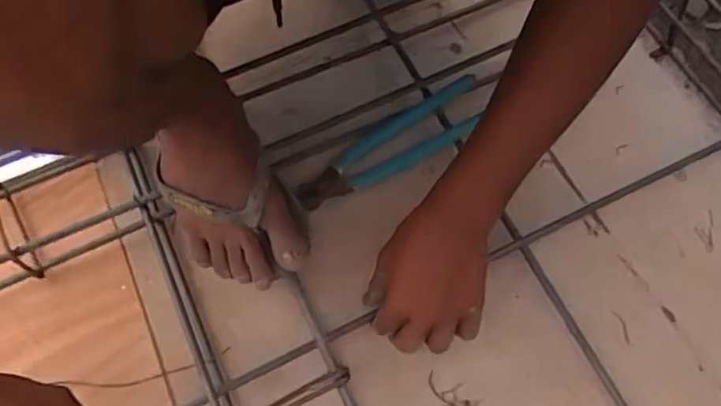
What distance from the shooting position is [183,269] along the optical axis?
24.16 inches

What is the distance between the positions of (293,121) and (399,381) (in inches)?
12.07

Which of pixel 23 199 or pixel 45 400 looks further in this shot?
pixel 23 199

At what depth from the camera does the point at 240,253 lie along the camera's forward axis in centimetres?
54.9

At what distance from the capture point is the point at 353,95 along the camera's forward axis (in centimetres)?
71.1

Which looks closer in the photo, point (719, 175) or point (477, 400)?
point (477, 400)

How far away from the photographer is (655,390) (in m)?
0.55

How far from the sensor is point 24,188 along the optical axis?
661 mm

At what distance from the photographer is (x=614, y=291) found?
602 millimetres

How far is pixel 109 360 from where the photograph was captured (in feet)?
1.95

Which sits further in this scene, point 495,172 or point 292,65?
point 292,65

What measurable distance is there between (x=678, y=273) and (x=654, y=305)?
0.04m

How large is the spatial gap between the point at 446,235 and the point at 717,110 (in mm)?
451

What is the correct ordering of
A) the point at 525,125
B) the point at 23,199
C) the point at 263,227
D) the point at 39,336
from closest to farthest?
the point at 525,125, the point at 263,227, the point at 39,336, the point at 23,199

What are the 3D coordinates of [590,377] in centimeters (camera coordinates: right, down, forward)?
(20.4, 15.5, 55.7)

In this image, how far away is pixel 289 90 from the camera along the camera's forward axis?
70.9 cm

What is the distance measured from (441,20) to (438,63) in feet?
0.17

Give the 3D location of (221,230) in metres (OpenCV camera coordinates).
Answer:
(-0.123, 0.024, 0.555)

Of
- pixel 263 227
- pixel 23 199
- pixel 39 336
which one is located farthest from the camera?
pixel 23 199

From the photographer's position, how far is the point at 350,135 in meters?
0.66

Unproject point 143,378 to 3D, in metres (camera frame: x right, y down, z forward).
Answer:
(-0.203, 0.164, 0.587)

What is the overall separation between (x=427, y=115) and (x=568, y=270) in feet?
0.69

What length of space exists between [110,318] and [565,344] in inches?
17.03
